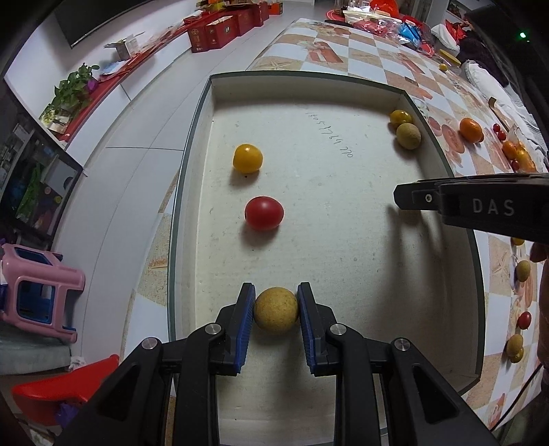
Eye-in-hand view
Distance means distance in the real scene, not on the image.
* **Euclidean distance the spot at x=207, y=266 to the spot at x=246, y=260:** 2.7 centimeters.
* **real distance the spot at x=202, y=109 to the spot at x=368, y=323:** 20.2 centimeters.
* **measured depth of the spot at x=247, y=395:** 10.8 centimeters.
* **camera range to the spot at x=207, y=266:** 13.4 centimeters.
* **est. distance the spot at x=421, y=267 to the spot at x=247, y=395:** 15.5 centimeters.
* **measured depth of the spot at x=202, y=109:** 14.3 centimeters.
